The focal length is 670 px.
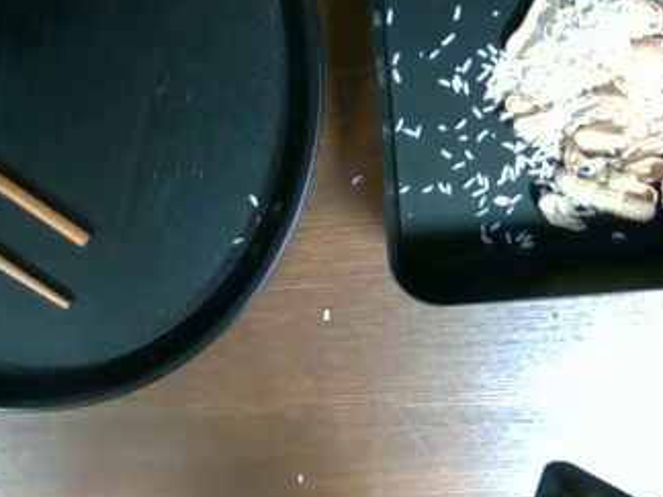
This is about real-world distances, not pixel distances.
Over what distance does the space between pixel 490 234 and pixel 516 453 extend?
13.1 cm

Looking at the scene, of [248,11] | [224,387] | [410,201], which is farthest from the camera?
[224,387]

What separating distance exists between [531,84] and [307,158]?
107 millimetres

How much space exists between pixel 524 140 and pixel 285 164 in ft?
0.372

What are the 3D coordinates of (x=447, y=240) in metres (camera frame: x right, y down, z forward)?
(0.057, -0.004, 0.352)

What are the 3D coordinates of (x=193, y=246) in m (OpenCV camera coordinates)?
(-0.074, -0.001, 0.350)

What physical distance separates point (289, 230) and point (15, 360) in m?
0.188

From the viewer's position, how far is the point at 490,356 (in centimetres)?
37.6

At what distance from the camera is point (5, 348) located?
0.370 meters

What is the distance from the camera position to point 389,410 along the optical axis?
1.267ft

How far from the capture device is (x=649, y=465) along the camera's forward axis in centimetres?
39.6

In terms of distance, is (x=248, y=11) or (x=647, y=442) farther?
(x=647, y=442)

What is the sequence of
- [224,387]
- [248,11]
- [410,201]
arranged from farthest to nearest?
[224,387] → [410,201] → [248,11]

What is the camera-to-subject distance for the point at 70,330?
36.5 centimetres

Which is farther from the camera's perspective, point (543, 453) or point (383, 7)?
point (543, 453)

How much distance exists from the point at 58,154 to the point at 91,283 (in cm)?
7.4

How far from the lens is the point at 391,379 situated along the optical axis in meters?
0.380

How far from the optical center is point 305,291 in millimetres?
364

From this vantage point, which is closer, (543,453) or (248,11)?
(248,11)

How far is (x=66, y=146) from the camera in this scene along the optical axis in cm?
33.3

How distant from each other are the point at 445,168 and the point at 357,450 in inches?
6.73

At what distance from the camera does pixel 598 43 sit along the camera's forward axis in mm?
319

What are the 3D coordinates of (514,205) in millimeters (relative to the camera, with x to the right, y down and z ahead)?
(87, -21, 346)
